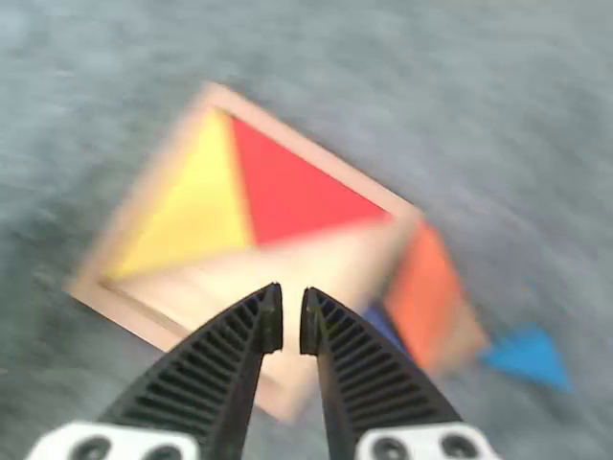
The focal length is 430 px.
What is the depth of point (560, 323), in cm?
22.4
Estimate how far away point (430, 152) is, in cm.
22.7
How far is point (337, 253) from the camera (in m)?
0.219
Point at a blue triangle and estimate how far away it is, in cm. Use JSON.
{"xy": [527, 357], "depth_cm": 21.6}
